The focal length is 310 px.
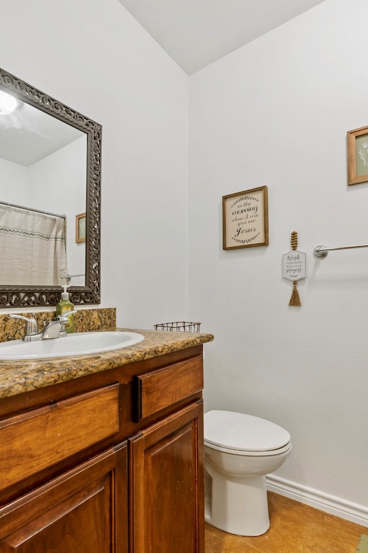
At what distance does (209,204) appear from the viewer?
2040 millimetres

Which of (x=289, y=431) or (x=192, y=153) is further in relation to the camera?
(x=192, y=153)

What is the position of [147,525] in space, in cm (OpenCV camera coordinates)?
(-10, 68, 84)

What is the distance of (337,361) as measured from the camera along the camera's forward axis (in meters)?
1.54

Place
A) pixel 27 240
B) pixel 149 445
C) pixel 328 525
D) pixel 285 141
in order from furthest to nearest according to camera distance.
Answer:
pixel 285 141, pixel 328 525, pixel 27 240, pixel 149 445

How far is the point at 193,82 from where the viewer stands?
84.7 inches

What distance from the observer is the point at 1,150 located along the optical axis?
1106mm

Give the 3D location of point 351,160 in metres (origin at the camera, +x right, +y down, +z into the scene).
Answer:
(0.83, -0.58, 1.52)

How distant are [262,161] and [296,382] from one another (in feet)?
4.19

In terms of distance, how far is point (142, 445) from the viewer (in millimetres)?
838

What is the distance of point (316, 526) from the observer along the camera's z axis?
1.42m

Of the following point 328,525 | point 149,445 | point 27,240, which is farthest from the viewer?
point 328,525

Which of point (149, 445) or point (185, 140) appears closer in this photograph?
point (149, 445)

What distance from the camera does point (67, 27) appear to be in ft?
4.40

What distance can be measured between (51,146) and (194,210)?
106 centimetres

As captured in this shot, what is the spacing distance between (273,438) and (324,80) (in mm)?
1827

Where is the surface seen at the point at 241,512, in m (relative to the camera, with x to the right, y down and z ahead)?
(0.26, 1.07, 1.38)

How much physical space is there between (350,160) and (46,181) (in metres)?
1.43

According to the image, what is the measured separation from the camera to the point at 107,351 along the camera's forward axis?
804mm

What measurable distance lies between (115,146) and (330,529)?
6.89 feet

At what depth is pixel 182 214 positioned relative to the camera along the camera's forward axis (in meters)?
2.08

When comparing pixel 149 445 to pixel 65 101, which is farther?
pixel 65 101

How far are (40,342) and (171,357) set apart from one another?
16.9 inches
